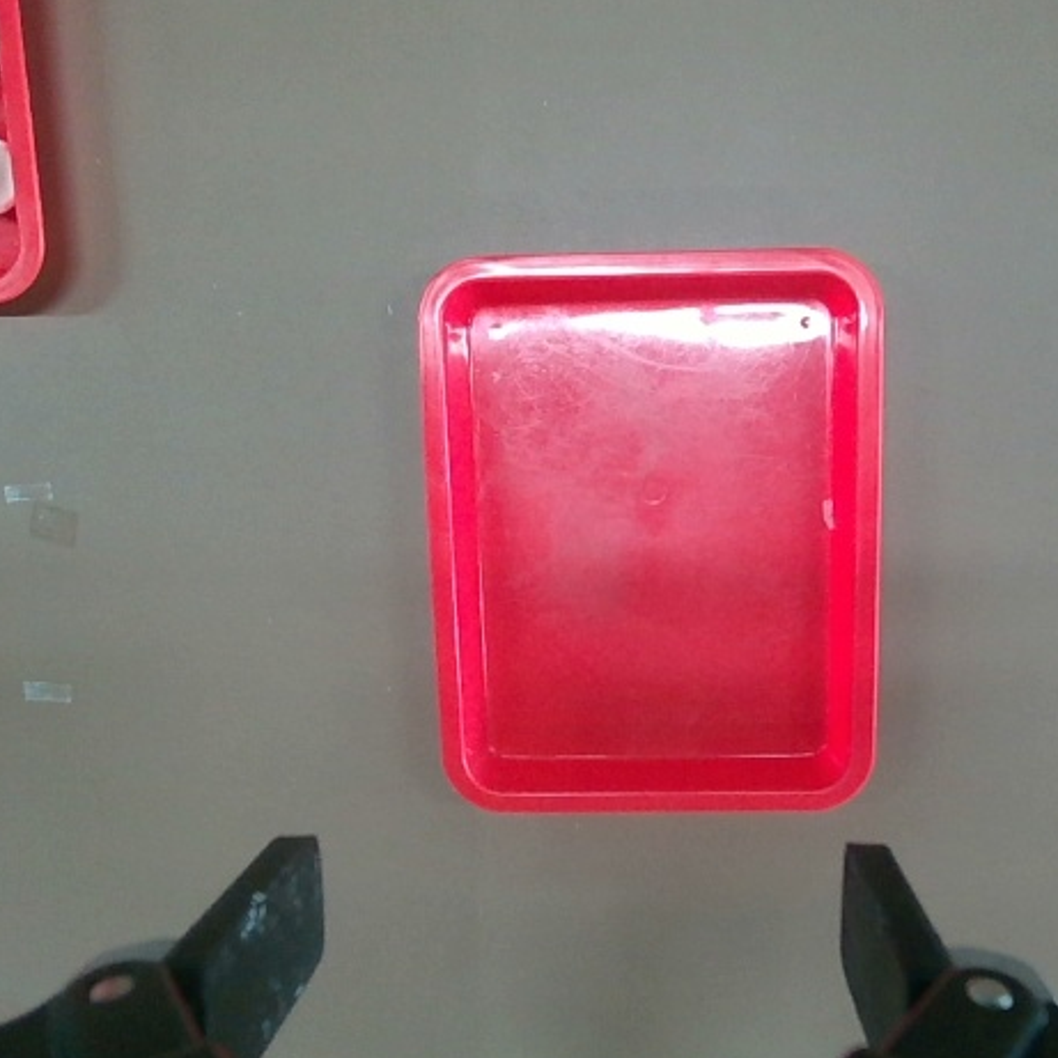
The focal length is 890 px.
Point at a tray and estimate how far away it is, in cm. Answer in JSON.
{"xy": [652, 423], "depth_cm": 54.0}
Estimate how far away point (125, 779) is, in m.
0.59
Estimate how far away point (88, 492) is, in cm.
56.0
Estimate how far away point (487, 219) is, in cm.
52.8
